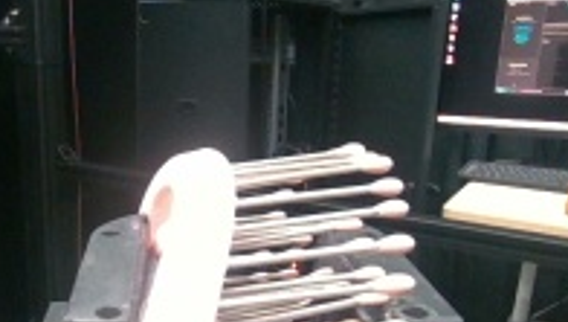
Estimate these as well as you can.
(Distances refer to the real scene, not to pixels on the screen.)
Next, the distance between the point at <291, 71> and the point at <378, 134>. approximately 0.40 metres
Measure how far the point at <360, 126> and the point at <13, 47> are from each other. approximately 0.94 metres
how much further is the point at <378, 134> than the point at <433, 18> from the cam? approximately 0.24 metres
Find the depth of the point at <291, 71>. approximately 1.98 metres
